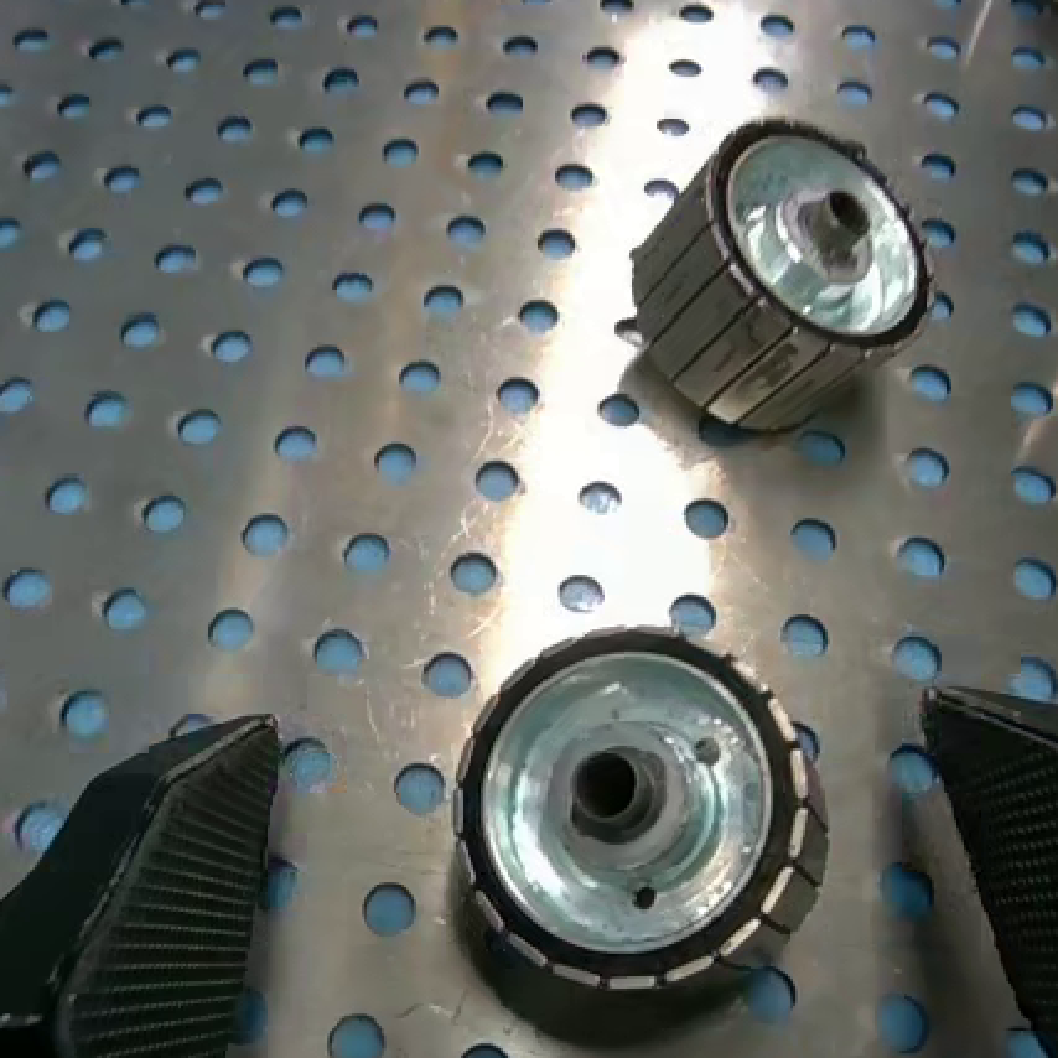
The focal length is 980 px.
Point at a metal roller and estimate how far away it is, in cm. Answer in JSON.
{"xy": [784, 273], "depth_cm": 12.5}
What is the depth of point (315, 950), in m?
0.11
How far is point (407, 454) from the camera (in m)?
0.14
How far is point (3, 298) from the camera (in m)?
0.15
